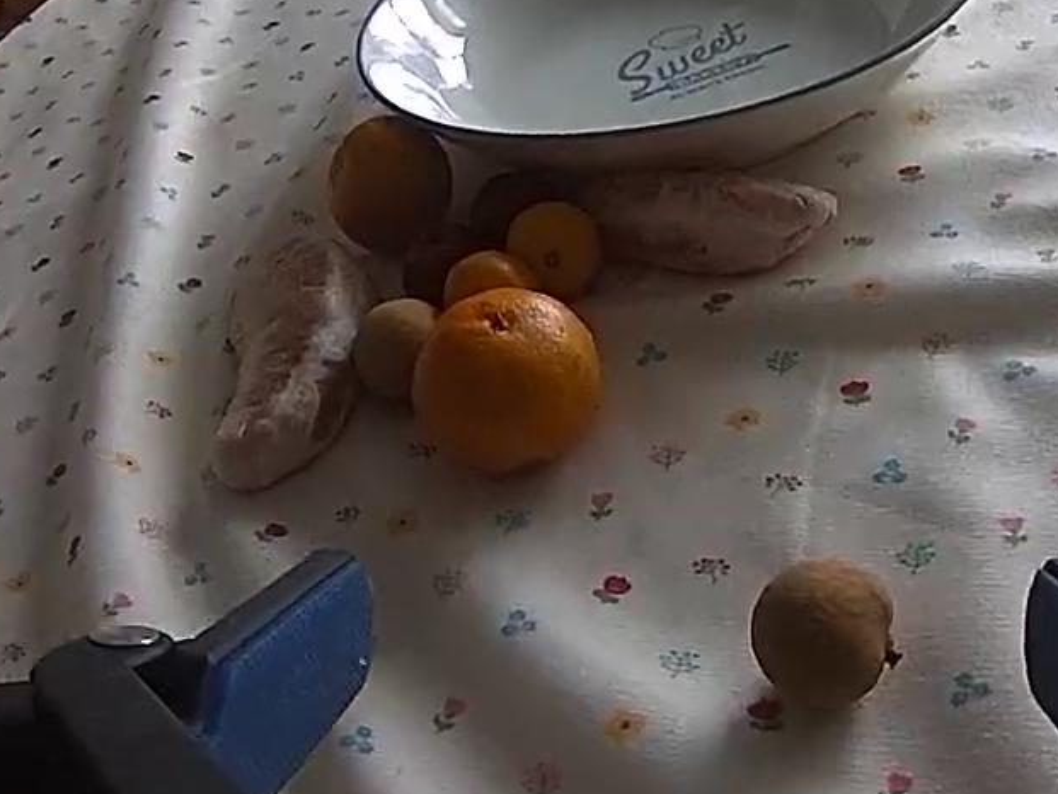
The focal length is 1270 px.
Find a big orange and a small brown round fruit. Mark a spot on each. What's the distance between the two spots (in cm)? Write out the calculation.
Big orange: pixel (511, 368), depth: about 27.3 cm
Small brown round fruit: pixel (825, 615), depth: about 21.8 cm
Gap in the image plane: about 7.4 cm
Depth gap = 27.3 - 21.8 = 5.5 cm
Total distance = sqrt(gap in the image plane^2 + depth gap^2) = sqrt(7.4^2 + 5.5^2) = 9.2 cm
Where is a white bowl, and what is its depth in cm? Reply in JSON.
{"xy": [692, 7], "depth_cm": 45.4}
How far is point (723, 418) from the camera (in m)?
0.291
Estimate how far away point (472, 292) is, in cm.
31.4
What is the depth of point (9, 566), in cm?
29.2
